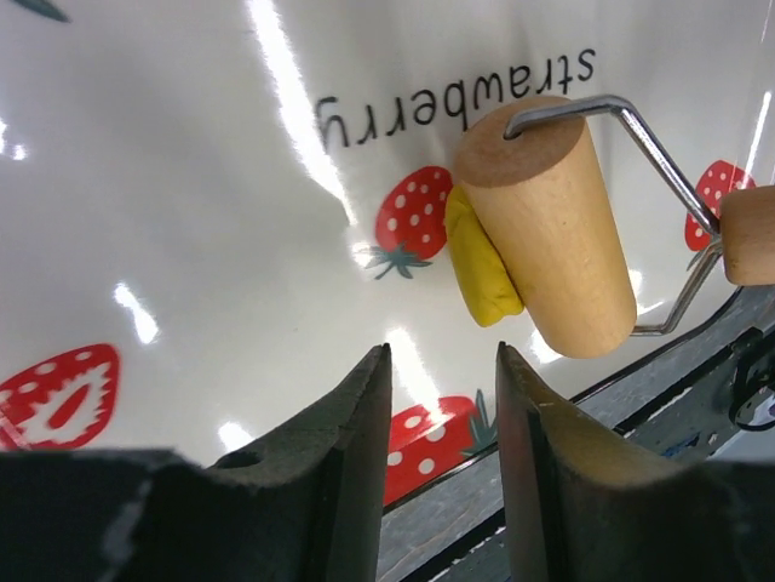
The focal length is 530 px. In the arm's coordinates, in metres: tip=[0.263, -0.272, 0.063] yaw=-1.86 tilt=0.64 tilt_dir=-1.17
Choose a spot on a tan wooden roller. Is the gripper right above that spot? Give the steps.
Tan wooden roller: pixel (530, 176)
Going straight down, the gripper lands at: (373, 285)
Offset right in the image ~ 0.030 m
Offset up in the image ~ 0.047 m
Image right, in the arm's axes = (cos(yaw), sin(yaw)) = (cos(-1.86), sin(-1.86)) = (-0.285, -0.958)
Image up, in the arm's axes = (-sin(yaw), cos(yaw)) = (0.958, -0.285)
Move = offset right * image right + offset up * image up = 0.030 * (-0.285, -0.958) + 0.047 * (0.958, -0.285) = (0.036, -0.042) m
New position = tip + move = (0.263, -0.272) + (0.036, -0.042) = (0.299, -0.314) m
Distance to move = sqrt(0.036**2 + (-0.042)**2) = 0.055 m
Lined up (within 0.02 m)? 0.055 >= 0.02, so no
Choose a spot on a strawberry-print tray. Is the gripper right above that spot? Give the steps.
Strawberry-print tray: pixel (191, 150)
Going straight down, the gripper lands at: (373, 285)
Offset right in the image ~ -0.050 m
Offset up in the image ~ 0.055 m
Image right, in the arm's axes = (cos(yaw), sin(yaw)) = (cos(-1.86), sin(-1.86)) = (-0.285, -0.958)
Image up, in the arm's axes = (-sin(yaw), cos(yaw)) = (0.958, -0.285)
Move = offset right * image right + offset up * image up = -0.050 * (-0.285, -0.958) + 0.055 * (0.958, -0.285) = (0.067, 0.032) m
New position = tip + move = (0.263, -0.272) + (0.067, 0.032) = (0.330, -0.240) m
Distance to move = sqrt(0.067**2 + 0.032**2) = 0.074 m
Lined up (within 0.02 m)? 0.074 >= 0.02, so no
